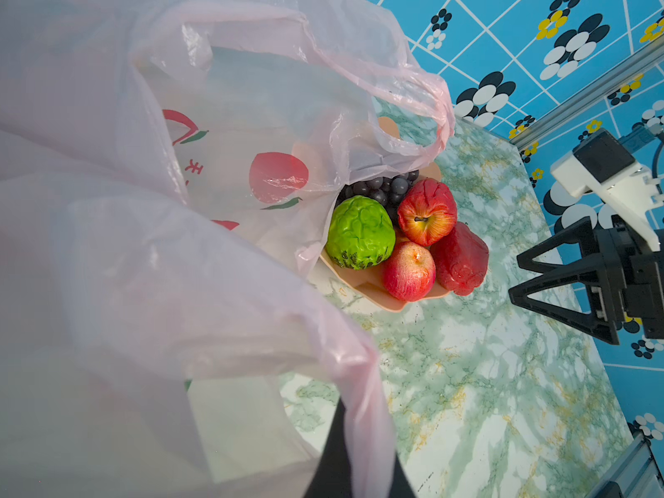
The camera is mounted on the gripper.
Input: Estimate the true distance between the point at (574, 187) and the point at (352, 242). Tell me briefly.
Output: Looks like 18.7 centimeters.
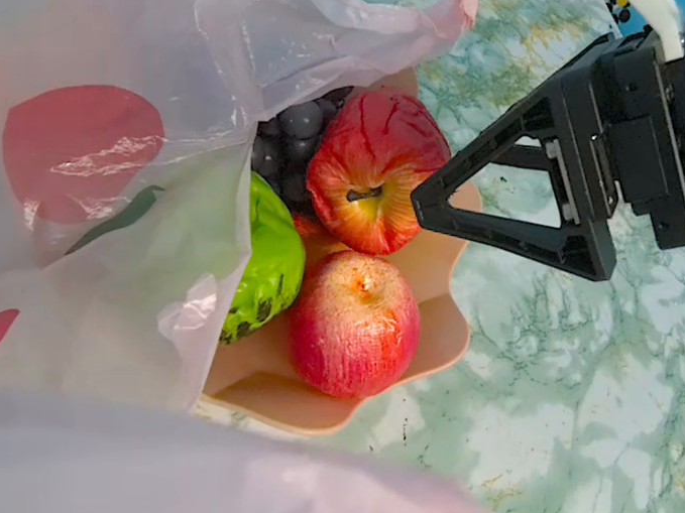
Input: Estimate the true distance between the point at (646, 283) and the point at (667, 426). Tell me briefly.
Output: Looks like 13.1 centimeters.
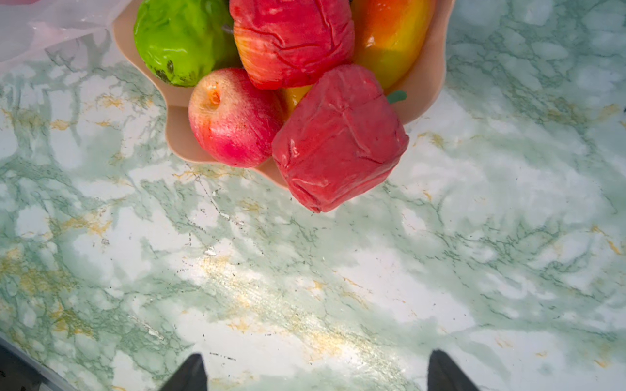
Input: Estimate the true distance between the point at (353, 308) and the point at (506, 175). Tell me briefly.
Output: Looks like 15.7 centimeters.
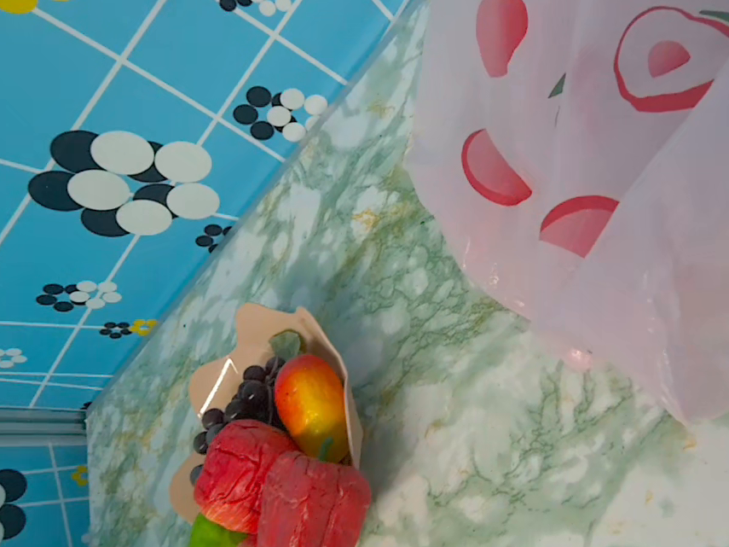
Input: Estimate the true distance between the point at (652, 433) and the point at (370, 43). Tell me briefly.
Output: Looks like 46.7 centimeters.
